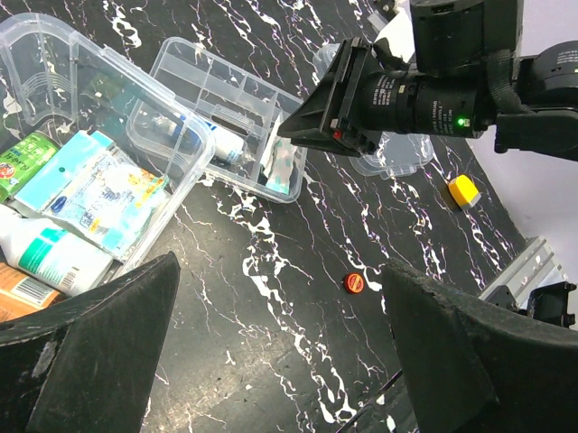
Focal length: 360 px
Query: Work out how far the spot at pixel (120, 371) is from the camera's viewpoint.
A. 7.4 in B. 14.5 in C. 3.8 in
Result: C
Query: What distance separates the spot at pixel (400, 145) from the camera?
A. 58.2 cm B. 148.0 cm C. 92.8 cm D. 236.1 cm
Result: A
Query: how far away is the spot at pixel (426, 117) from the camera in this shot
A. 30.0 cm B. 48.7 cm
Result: A
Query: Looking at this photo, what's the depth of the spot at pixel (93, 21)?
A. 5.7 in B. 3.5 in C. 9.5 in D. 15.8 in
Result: D
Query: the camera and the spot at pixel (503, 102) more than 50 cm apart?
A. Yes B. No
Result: B
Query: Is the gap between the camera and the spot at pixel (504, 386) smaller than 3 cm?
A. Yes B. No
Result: B
